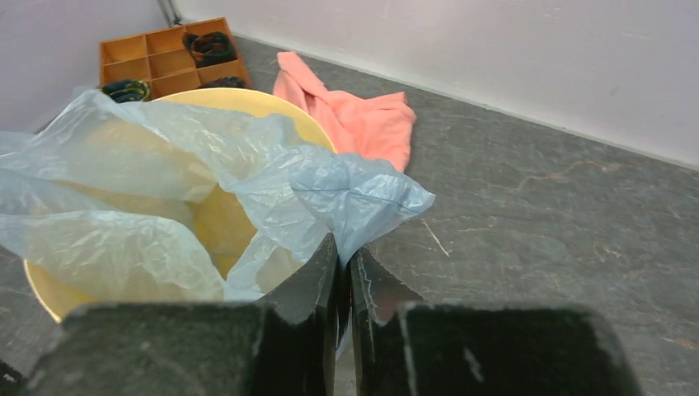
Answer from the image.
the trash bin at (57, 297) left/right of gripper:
left
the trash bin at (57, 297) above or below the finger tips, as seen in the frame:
below
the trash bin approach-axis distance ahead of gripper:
1.4 centimetres
